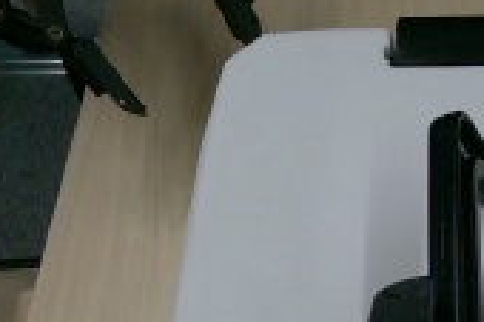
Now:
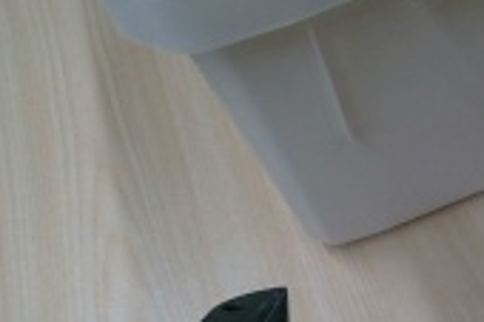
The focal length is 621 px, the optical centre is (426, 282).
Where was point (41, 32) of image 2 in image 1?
[133, 292]
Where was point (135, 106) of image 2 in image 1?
out of view
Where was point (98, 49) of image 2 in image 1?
out of view
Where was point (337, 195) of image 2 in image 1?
out of view
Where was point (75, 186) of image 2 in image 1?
out of view
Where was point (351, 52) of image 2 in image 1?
out of view
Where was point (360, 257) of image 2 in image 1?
out of view
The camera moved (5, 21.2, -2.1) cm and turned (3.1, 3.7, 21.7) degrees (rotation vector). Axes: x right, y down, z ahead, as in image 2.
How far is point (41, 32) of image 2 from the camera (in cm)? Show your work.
In image 1: (133, 292)
Lens distortion: small
With the camera's turn undone = (133, 292) rotated by (-3.1, -3.7, -21.7) degrees = (113, 446)
Disparity in y = 446 − 32 = 414 px
Pixels from centre = 446 − 282 = 164 px
Depth = (focal length × move down − pixels from centre × move ahead) ÷ disparity = (621 × 21.2 − 164 × (-2.1)) ÷ 414 = (13165.2 − (-344.4)) ÷ 414 = 13509.6 ÷ 414 = 32.6 cm
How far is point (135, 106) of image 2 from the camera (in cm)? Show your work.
In image 1: out of view, so can't triangulate
Depth by eye ≈ 29.2 cm
